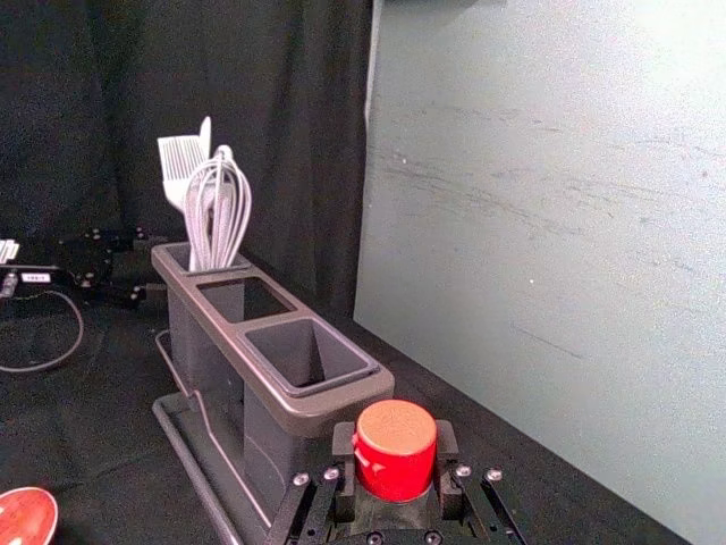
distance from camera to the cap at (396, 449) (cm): 13.3
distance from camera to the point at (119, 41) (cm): 72.5
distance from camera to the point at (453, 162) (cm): 80.6
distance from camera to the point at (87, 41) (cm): 69.7
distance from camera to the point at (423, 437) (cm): 13.8
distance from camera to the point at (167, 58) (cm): 77.5
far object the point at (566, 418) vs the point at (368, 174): point at (368, 174)
